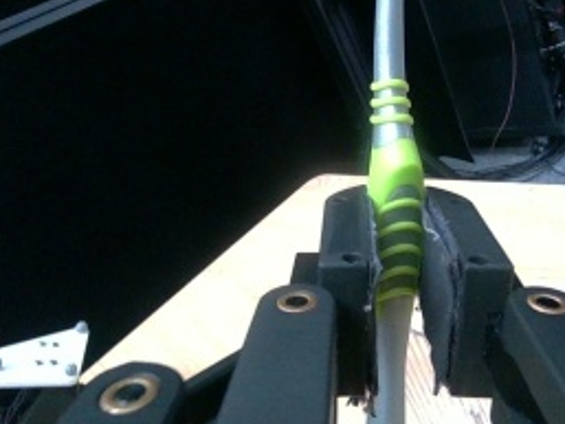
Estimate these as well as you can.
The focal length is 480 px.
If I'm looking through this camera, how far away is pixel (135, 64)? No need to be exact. 43 in
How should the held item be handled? Grip it firmly but gently around the ribbed section so it doesn't slip or twist.
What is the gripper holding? The gripper is holding a grey and lime-green handle that looks like a toothbrush's.
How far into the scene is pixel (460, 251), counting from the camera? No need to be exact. 3 in
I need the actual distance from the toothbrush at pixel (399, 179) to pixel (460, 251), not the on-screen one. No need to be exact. 1 in
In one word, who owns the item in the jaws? Unknown
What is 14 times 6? It's 84
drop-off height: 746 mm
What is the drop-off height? 746 mm
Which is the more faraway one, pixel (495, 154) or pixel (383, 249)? Pixel (495, 154)
